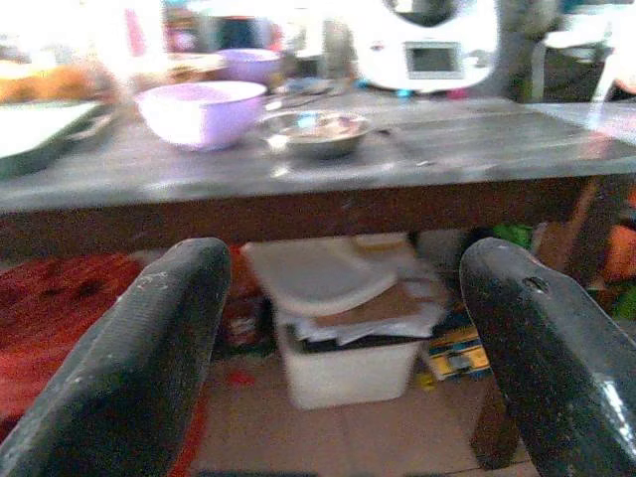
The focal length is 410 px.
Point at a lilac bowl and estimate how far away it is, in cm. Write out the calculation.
Location: (197, 116)
Edge pixels: (142, 115), (259, 115)
Span in the image = 259 - 142 = 117 px
Physical span ≈ 13.2 cm
Depth = focal length * physical span / span in the image = 410 * 13.2 / 117 = 46.3 cm
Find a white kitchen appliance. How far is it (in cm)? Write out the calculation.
Location: (418, 45)
Edge pixels: (354, 46), (497, 46)
Span in the image = 497 - 354 = 143 px
Physical span ≈ 28.7 cm
Depth = focal length * physical span / span in the image = 410 * 28.7 / 143 = 82.3 cm
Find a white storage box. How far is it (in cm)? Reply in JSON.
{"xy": [365, 375], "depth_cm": 92.9}
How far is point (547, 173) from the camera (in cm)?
45.5
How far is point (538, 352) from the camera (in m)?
0.07
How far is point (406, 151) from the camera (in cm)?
47.8
